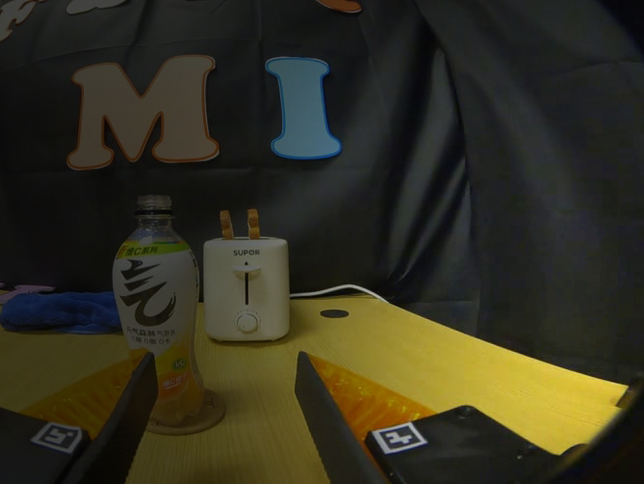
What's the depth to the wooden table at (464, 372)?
32.9 centimetres
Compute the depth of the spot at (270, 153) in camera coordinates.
68.7 centimetres
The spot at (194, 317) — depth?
20.7 centimetres
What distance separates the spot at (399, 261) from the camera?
75.7 centimetres
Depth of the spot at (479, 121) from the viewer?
65.9 centimetres
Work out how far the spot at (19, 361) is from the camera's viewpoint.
21.9 centimetres
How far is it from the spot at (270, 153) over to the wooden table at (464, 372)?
62.7 centimetres
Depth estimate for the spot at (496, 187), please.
64.7 centimetres
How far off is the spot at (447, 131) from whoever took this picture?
71.2 centimetres
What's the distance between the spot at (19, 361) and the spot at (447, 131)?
98.5 centimetres
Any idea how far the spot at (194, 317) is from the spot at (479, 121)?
78.5 centimetres
